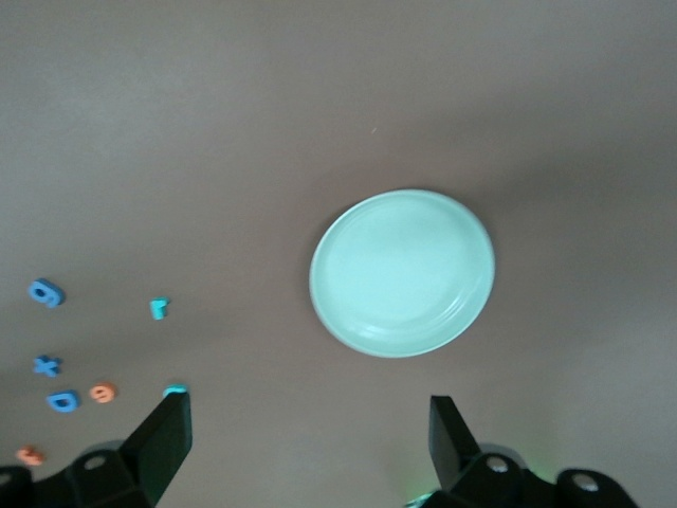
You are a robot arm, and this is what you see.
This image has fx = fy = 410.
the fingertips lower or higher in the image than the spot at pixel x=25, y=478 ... higher
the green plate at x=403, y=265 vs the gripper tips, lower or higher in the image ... higher
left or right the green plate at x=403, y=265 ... right
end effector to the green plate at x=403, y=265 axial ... 301 millimetres
